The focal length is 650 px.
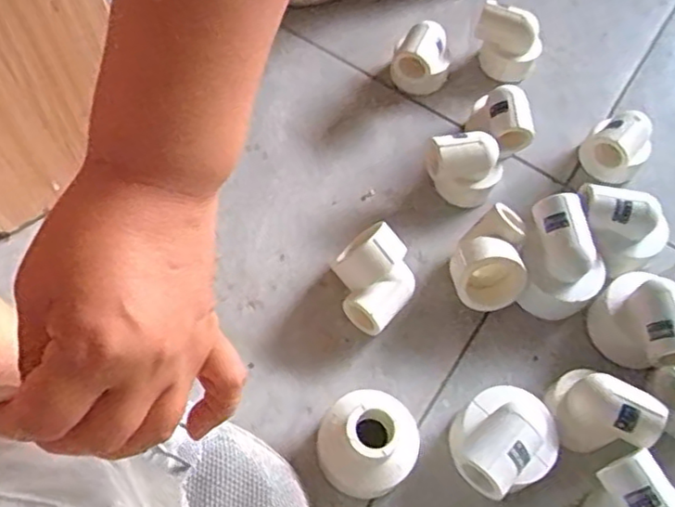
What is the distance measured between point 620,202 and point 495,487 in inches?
9.42

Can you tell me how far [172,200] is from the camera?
0.814 ft

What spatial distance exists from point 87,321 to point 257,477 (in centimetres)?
19.5

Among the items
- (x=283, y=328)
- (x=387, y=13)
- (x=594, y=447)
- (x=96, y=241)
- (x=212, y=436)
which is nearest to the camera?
(x=96, y=241)

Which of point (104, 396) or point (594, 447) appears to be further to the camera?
point (594, 447)

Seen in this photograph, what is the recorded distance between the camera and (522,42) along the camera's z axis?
59.6 cm

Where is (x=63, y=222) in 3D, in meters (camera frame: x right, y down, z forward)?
(-0.102, -0.012, 0.242)

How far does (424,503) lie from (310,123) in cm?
32.4

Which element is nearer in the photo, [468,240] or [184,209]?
[184,209]

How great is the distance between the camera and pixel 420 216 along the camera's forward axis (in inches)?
21.28

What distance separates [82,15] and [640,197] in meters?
0.426

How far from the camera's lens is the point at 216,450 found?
39.0 cm

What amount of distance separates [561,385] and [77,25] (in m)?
0.415

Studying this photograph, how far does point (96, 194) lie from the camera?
23.8cm

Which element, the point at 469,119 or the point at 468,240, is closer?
the point at 468,240

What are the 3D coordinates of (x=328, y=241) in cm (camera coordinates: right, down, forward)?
(-0.7, -0.9, 52.3)

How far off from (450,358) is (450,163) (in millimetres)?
158

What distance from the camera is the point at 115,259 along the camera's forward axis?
0.772ft

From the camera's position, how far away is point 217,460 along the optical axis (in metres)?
0.388

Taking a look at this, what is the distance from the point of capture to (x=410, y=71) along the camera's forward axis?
558 millimetres

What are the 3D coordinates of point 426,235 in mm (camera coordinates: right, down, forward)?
(72, -15, 530)

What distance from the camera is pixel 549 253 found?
48.6cm

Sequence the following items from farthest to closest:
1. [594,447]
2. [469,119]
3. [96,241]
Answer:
[469,119]
[594,447]
[96,241]
